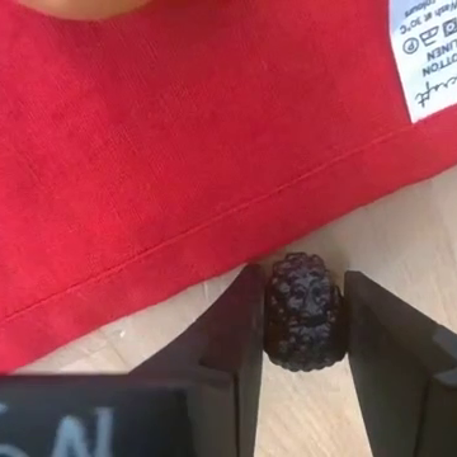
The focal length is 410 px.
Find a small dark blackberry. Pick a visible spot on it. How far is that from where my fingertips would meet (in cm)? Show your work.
Where the fingertips would meet: at (307, 298), depth ≈ 10.9 cm
Small dark blackberry: at (304, 311), depth ≈ 9.4 cm
Ahead = object depth - fingertip depth = 9.4 - 10.9 = -1.5 cm
Right of the fingertips ≈ -0.2 cm
Down from the fingertips ≈ 0.1 cm
Distance = √(ahead² + right² + down²) = √((-1.5)² + (-0.2)² + 0.1²) = 1.5 cm
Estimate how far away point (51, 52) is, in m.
0.081
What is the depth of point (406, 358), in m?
0.066
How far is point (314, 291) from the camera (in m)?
0.096
